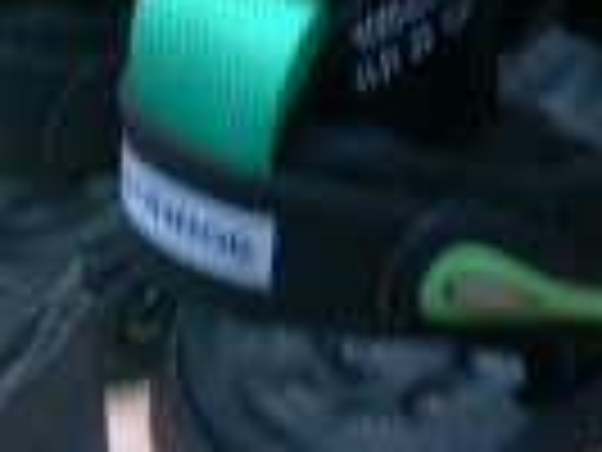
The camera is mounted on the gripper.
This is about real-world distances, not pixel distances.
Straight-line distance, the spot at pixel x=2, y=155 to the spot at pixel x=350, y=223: 0.08 metres.
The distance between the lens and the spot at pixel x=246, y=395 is 0.16 metres.
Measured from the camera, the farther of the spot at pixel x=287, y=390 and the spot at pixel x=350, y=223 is the spot at pixel x=287, y=390.
